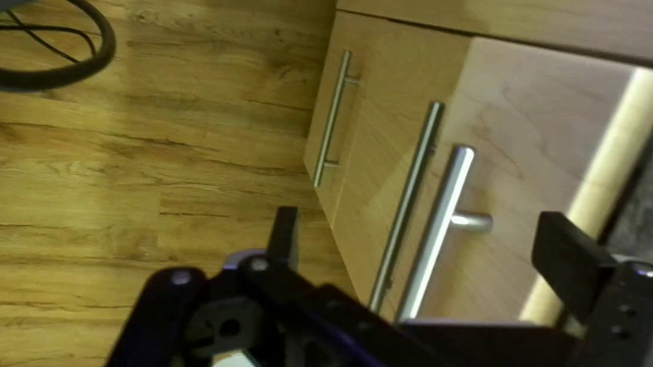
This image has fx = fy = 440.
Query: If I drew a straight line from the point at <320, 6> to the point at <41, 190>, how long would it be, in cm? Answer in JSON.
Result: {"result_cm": 68.6}
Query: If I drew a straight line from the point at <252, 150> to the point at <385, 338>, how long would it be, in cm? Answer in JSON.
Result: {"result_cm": 90.8}
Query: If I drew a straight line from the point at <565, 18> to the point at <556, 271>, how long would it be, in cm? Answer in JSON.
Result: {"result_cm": 17.8}
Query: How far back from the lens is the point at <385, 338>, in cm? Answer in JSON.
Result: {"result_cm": 8.3}
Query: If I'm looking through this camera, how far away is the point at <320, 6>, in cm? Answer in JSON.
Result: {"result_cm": 86.4}
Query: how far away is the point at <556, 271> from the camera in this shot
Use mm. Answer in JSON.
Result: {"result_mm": 145}
